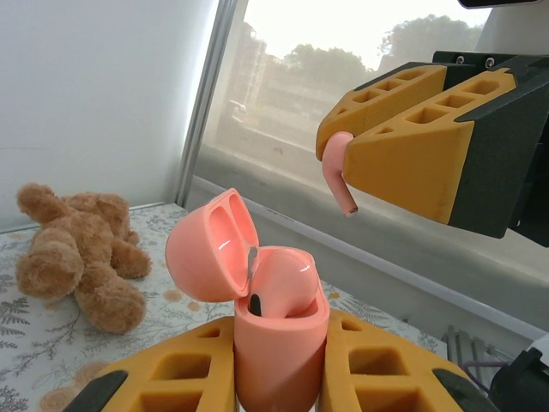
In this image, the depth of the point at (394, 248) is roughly 77.5 cm.
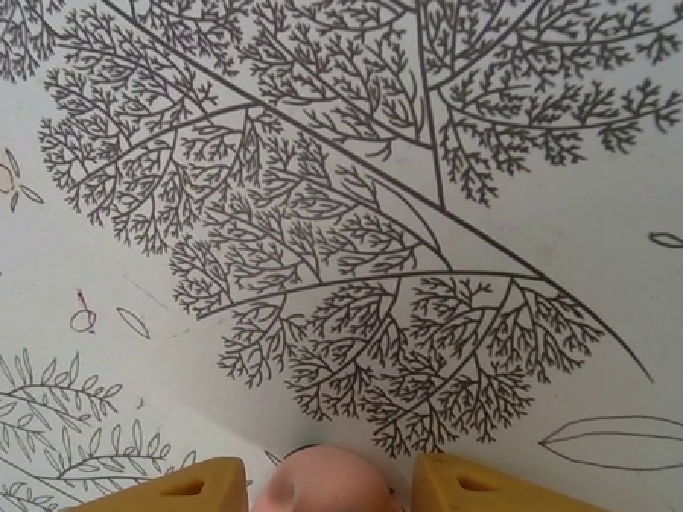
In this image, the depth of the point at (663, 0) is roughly 6.3 cm.
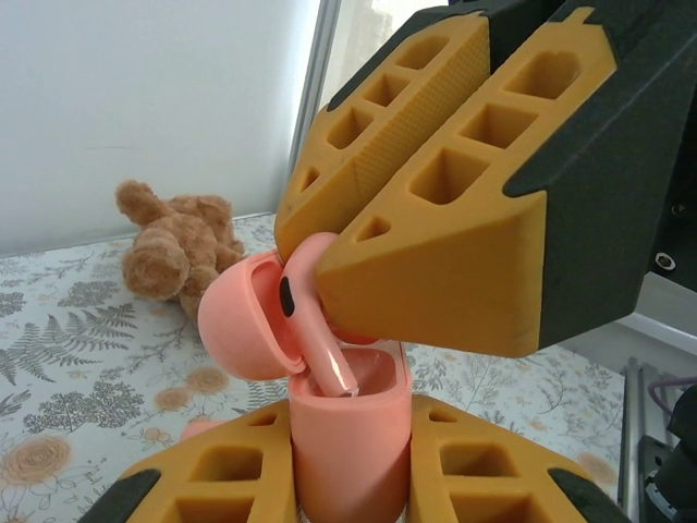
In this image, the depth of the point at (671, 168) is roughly 6.8 cm.
